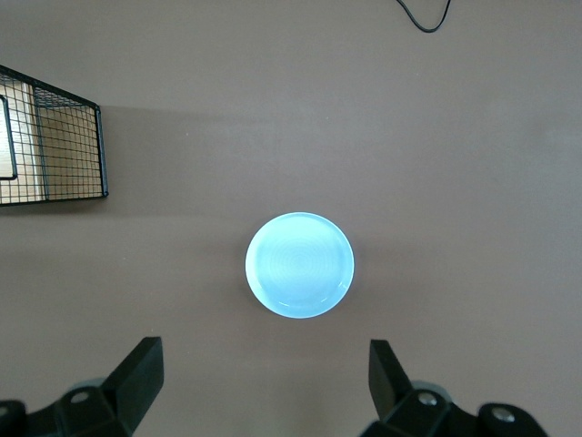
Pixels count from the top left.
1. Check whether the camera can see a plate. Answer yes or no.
yes
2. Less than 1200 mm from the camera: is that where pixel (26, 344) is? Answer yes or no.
yes
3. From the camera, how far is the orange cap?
not in the image
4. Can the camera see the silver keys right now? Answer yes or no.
no
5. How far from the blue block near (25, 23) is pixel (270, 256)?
not found
